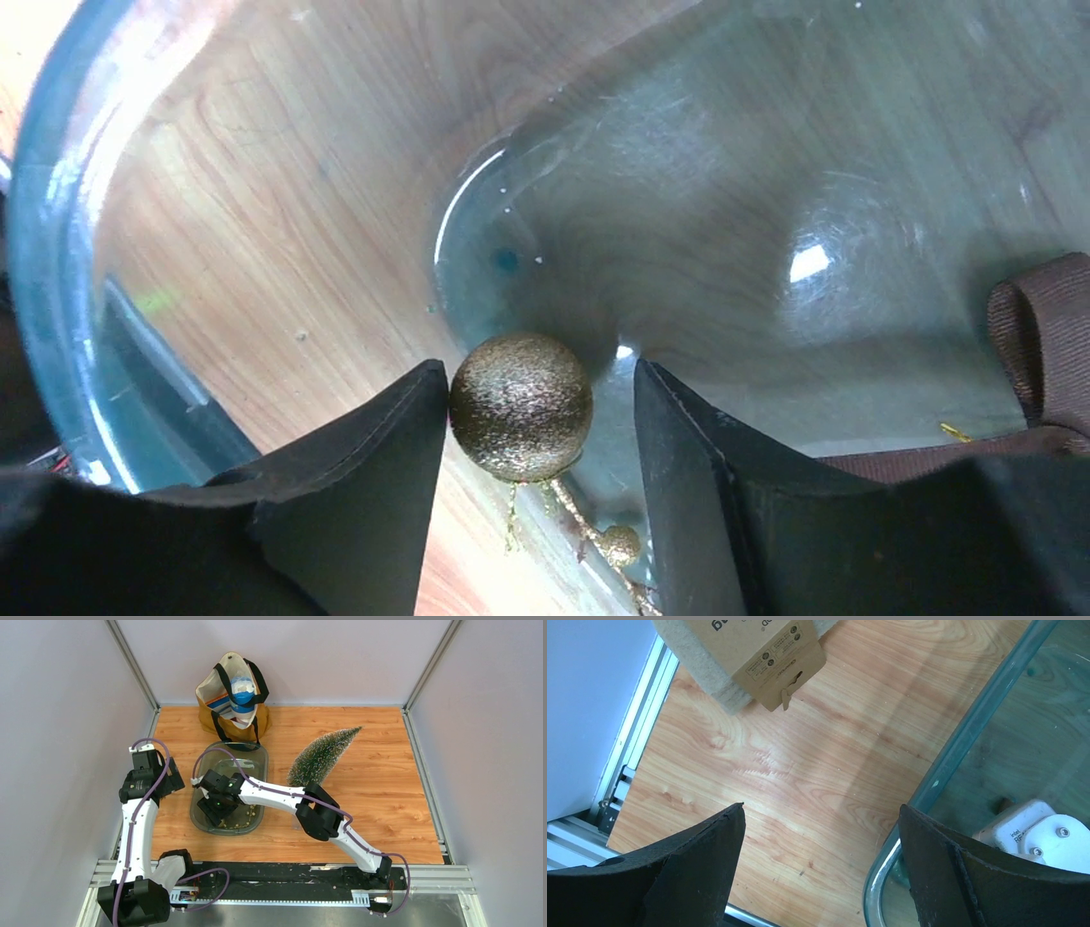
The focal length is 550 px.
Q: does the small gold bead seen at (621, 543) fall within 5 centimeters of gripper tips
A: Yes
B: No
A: B
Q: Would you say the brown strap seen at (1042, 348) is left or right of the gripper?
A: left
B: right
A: B
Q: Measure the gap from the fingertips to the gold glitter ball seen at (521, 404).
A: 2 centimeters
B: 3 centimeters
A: A
